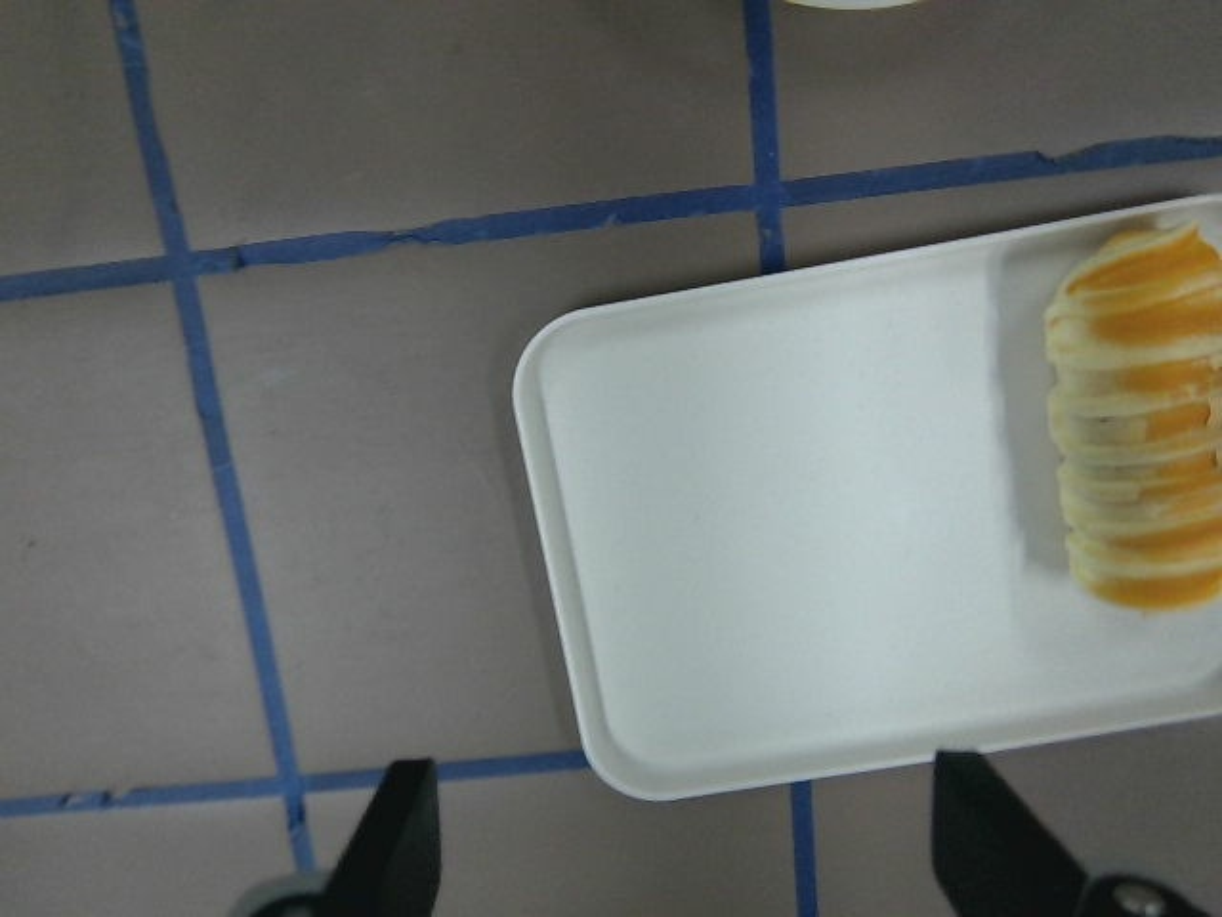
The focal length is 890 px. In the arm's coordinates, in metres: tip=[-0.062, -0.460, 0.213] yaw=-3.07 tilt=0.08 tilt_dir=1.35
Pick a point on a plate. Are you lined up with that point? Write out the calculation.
Plate: at (791, 472)
Going straight down, the gripper lands at: (655, 497)
Gap right in the image: about 0.057 m
Gap up in the image: about 0.010 m
Image right, in the arm's axes = (cos(yaw), sin(yaw)) = (cos(-3.07), sin(-3.07)) = (-0.997, -0.072)
Image up, in the arm's axes = (-sin(yaw), cos(yaw)) = (0.072, -0.997)
Move = gap right * image right + gap up * image up = 0.057 * (-0.997, -0.072) + 0.010 * (0.072, -0.997) = (-0.056, -0.014) m
Target = tip + move = (-0.062, -0.460) + (-0.056, -0.014) = (-0.118, -0.474) m
Distance to move = sqrt((-0.056)^2 + (-0.014)^2) = 0.058 m
Lined up (within 0.02 m)? 0.058 >= 0.02, so no
